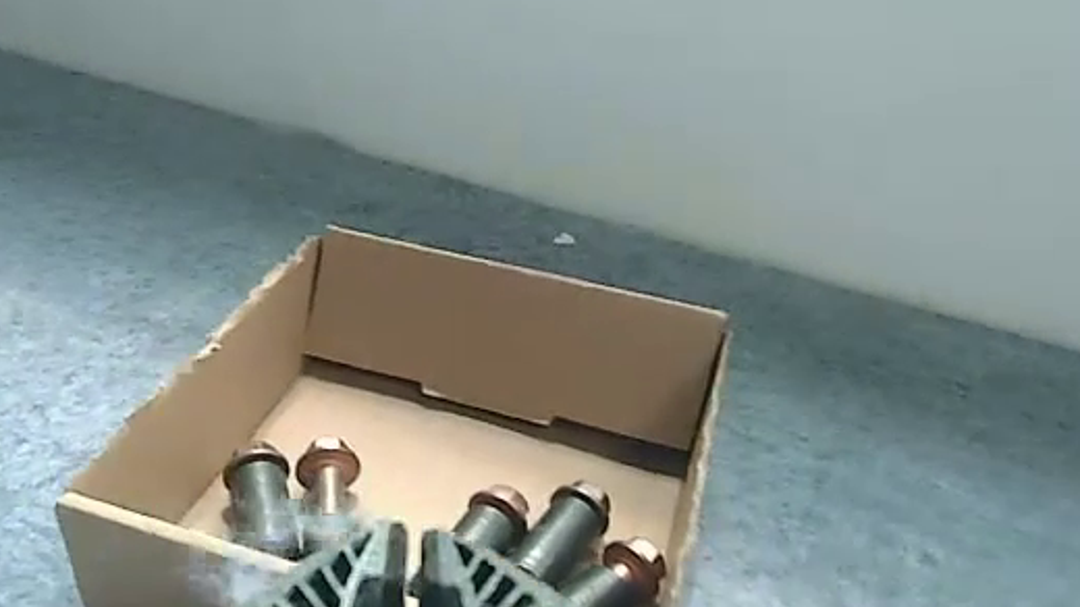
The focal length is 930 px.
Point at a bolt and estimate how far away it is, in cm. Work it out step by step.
Position in the image: (572, 522)
Edge pixels: (542, 516), (589, 548)
Size in the image = √((589 - 542)² + (548 - 516)²) = 57 px
Physical size ≈ 1.7 cm
Distance from the camera = focal length · physical size / size in the image = 930 · 1.7 / 57 = 27.7 cm
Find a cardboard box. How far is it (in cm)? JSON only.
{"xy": [470, 375], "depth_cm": 34.2}
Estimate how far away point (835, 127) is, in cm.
41.6
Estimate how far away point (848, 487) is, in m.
0.333
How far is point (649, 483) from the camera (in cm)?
32.4
